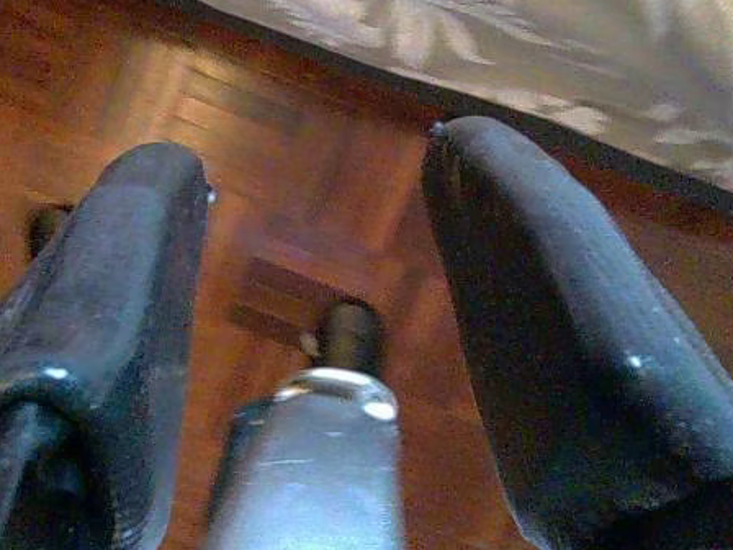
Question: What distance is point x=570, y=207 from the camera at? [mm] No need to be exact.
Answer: 70

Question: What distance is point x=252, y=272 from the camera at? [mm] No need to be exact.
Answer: 686

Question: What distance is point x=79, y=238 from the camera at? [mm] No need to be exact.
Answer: 64

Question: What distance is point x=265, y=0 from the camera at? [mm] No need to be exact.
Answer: 407

